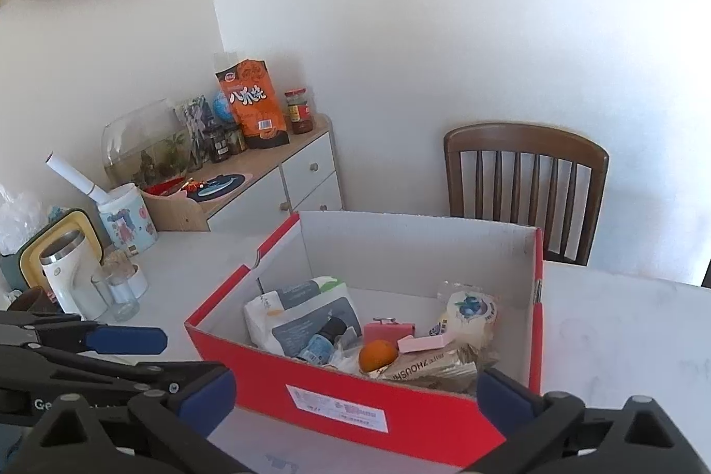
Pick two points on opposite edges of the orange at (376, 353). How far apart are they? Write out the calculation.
Actual size ~ 3.7 cm
Opposite edges: (358, 361), (396, 346)
Size in pixels = sqrt((396 - 358)**2 + (361 - 346)**2) = 41 px
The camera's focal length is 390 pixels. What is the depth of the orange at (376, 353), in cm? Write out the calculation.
Distance from the camera = focal length * actual size / size in pixels = 390 * 3.7 / 41 = 35.2 cm
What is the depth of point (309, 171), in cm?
106.3
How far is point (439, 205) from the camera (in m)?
1.190
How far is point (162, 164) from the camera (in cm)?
84.8
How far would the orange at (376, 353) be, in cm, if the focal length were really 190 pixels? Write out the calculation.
Distance from the camera = focal length * actual size / size in pixels = 190 * 3.7 / 41 = 17.1 cm
